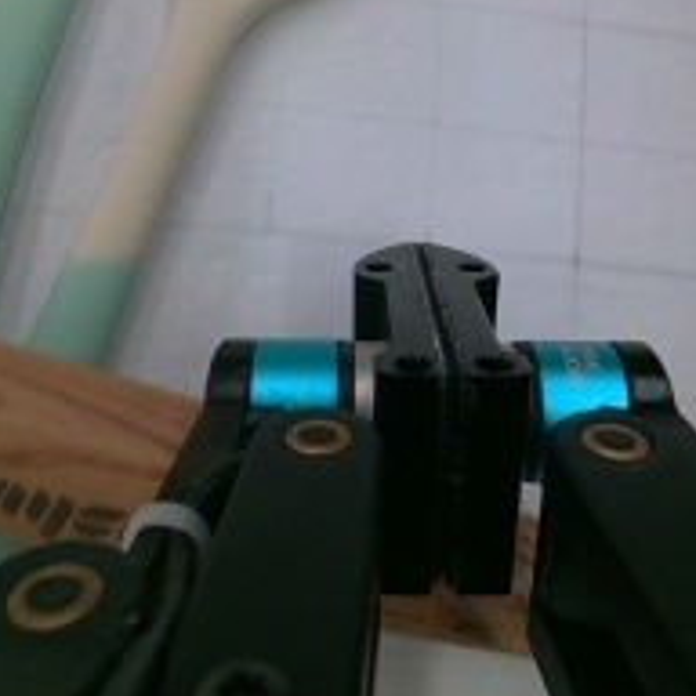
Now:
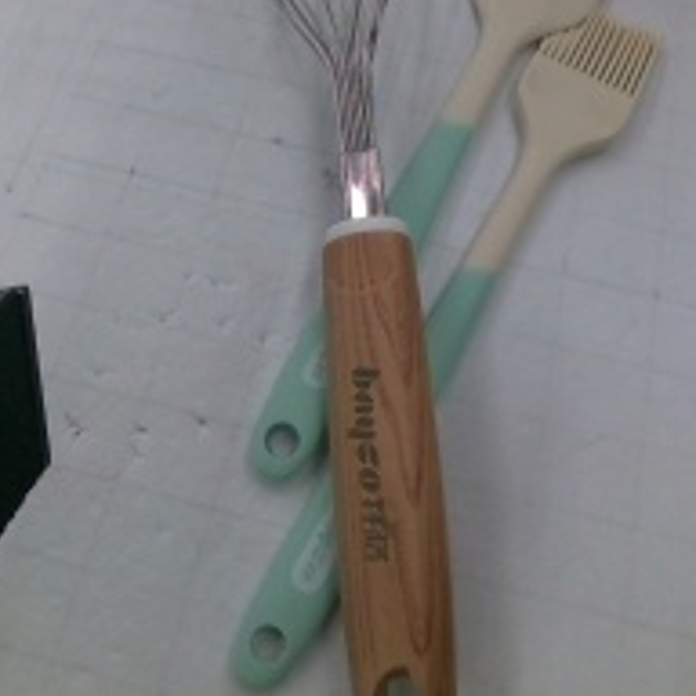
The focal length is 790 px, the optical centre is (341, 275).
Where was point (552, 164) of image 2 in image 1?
[229, 26]
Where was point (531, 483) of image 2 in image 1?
hidden
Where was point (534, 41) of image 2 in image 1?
out of view
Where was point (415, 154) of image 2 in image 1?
out of view
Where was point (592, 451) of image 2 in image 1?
hidden
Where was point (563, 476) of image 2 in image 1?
hidden
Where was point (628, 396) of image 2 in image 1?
hidden
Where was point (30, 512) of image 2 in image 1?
out of view
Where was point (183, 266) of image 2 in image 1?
out of view
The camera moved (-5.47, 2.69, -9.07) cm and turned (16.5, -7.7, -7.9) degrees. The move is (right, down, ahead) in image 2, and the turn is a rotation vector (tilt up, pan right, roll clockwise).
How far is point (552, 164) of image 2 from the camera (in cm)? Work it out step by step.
In image 1: (229, 26)
Lens distortion: small
Corrected for the turn = (229, 26) rotated by (-16.5, 7.7, 7.9) degrees = (357, 257)
Parallax in x = 357 − 552 = -195 px
Pixels from centre = 357 − 341 = 16 px
Depth = (focal length × move right − pixels from centre × move ahead) ÷ parallax = (790 × (-5.47) − 16 × (-9.07)) ÷ (-195) = (-4321.3 − (-145.12)) ÷ (-195) = -4176.18 ÷ (-195) = 21.4 cm
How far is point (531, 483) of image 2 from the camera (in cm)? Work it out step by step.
In image 1: hidden, so can't triangulate
Estimated depth ≈ 18.5 cm
